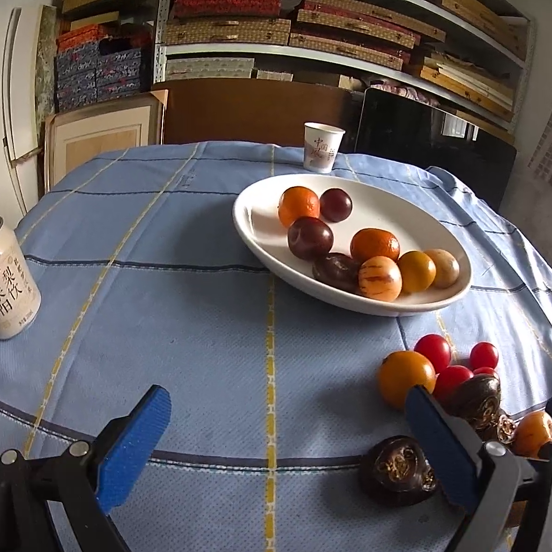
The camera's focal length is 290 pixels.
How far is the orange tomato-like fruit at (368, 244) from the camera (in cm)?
26.1
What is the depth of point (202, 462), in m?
0.14
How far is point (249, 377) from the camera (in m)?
0.18
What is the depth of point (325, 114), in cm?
105.8
